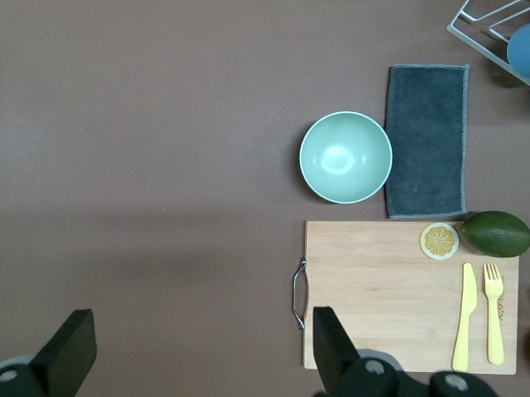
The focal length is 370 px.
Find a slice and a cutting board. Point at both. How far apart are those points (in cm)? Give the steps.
Slice: pixel (439, 241), depth ≈ 57.1 cm
Cutting board: pixel (394, 297), depth ≈ 57.7 cm
Offset across the image ≈ 11.1 cm
Depth offset = 57.7 - 57.1 = 0.6 cm
Straight-line distance = sqrt(offset across the image^2 + depth offset^2) = sqrt(11.1^2 + 0.6^2) = 11.1 cm
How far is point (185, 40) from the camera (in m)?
0.588
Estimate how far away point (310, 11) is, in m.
0.580
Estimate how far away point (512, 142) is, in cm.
57.6
